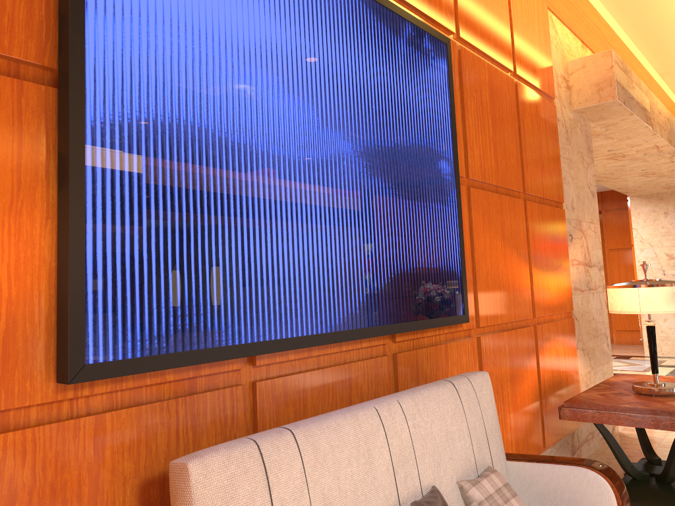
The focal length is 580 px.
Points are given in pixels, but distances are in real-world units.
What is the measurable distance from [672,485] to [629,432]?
1687 millimetres

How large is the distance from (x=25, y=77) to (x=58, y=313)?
570mm

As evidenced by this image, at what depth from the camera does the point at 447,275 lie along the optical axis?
9.06 feet

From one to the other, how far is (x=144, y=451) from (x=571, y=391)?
11.1 feet

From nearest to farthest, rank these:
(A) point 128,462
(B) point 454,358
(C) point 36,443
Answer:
(C) point 36,443 < (A) point 128,462 < (B) point 454,358

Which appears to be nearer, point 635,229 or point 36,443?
point 36,443

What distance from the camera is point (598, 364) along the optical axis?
15.6 ft

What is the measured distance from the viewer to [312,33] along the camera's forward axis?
2151 mm

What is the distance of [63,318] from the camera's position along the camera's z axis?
1.36 meters

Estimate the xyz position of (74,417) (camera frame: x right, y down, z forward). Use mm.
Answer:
(-635, 453, 1408)

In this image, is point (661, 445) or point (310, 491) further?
point (661, 445)

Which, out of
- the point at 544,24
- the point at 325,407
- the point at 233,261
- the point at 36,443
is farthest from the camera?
the point at 544,24

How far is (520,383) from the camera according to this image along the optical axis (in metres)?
3.41

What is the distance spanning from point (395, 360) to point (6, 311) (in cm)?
157

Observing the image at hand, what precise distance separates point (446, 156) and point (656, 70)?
688 cm

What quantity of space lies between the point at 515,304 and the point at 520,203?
656 millimetres

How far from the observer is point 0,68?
136 cm

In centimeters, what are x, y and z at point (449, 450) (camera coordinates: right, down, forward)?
(41, 80, 212)

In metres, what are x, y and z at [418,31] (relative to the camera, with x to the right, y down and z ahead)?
(0.38, -0.94, 2.78)

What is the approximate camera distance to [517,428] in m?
3.32

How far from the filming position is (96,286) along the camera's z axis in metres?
1.41

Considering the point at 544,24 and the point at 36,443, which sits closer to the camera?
the point at 36,443

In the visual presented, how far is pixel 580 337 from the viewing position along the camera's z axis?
4483 mm
